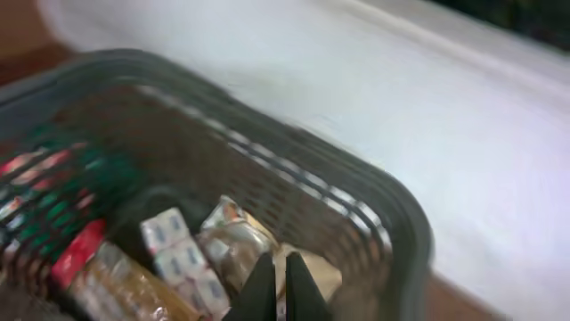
Input: Depth reading at the packets at column 183, row 259? Use centimetres. Answer in JSON.
Output: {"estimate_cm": 39}
Input: Depth reading at the point at column 311, row 21? Use centimetres. Answer in JSON.
Output: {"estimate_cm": 39}
Input: Depth reading at the point at column 29, row 55? Use centimetres. Answer in JSON.
Output: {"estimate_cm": 73}
Input: Depth reading at the point at column 272, row 254? Use centimetres. Answer in JSON.
Output: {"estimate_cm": 44}
